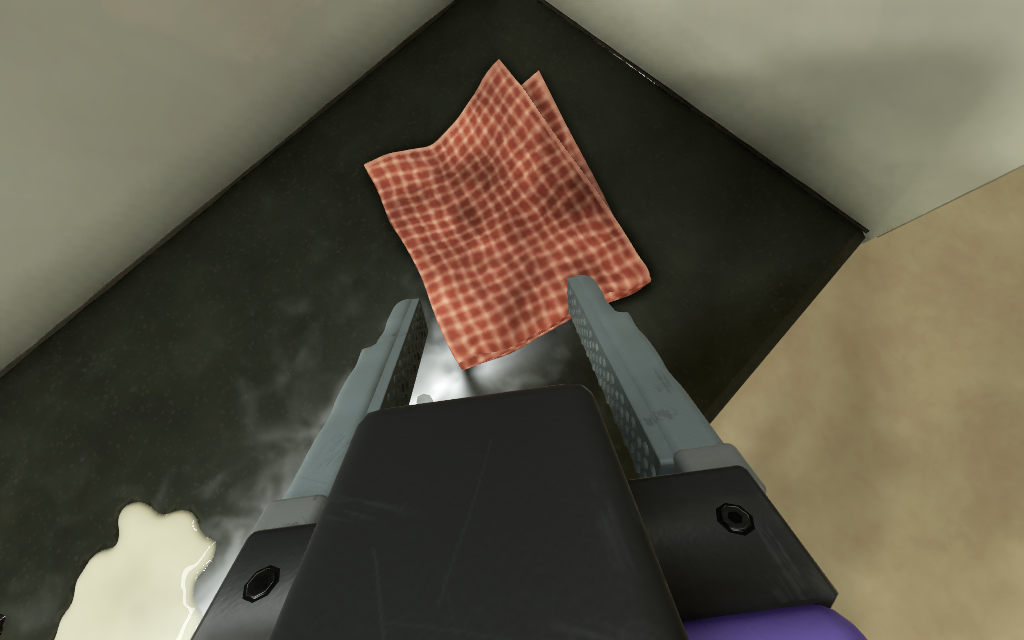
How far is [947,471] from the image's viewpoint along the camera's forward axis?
1.028 m

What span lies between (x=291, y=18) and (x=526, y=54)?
0.502ft

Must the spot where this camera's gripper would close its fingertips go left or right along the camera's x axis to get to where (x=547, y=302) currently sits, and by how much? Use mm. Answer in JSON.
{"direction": "right", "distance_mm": 29}

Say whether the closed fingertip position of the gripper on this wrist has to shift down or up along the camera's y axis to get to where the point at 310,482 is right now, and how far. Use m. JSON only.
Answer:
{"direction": "down", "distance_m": 0.041}

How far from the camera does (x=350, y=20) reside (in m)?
0.250

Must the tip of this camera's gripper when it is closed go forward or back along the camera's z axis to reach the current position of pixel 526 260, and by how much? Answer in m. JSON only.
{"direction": "forward", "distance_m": 0.074}

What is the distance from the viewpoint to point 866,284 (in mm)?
1151

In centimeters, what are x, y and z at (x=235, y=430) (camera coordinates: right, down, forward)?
(-16.5, 6.6, 22.8)

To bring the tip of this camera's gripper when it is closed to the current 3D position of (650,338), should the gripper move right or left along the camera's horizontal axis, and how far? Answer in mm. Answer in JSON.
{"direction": "right", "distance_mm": 91}

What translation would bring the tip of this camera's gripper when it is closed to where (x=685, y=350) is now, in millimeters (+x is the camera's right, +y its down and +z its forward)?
(111, 25, 62)

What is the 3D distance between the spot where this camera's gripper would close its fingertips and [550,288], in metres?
0.075

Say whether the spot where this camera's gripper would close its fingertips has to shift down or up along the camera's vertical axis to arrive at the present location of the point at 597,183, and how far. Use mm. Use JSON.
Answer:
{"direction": "up", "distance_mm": 84}

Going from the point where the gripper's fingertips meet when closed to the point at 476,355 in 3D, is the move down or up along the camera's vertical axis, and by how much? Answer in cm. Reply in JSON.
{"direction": "down", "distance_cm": 2.8}

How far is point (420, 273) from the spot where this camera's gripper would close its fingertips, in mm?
92

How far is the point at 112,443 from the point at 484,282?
242 mm

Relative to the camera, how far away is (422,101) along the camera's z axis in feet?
0.909

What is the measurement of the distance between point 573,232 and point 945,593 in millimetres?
1474

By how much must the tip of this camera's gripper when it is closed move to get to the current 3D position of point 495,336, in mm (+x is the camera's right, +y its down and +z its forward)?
(-3, 17, 60)

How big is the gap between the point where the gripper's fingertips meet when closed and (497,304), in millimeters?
68

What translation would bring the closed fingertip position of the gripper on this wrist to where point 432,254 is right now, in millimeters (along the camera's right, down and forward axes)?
(-44, -35, 76)
